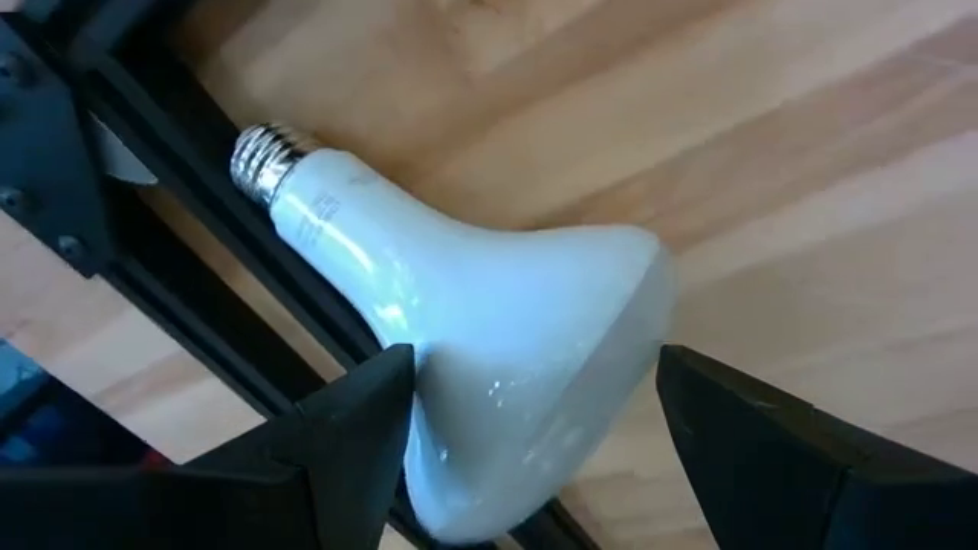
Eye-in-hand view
**Can you confirm the black frame rail located at 89,61 lies to the right of the end effector? Reply YES or NO.**
NO

**Teleop check — nudging the hand 8 cm forward, would it still be short of the black frame rail located at 89,61? Reply YES or NO.**
NO

**Please find the distance between the lightbulb and the gripper's fingertips.**
about 1.0 cm

**wrist camera vertical offset from the gripper's centerline to the black frame rail located at 89,61**
up by 6.5 cm

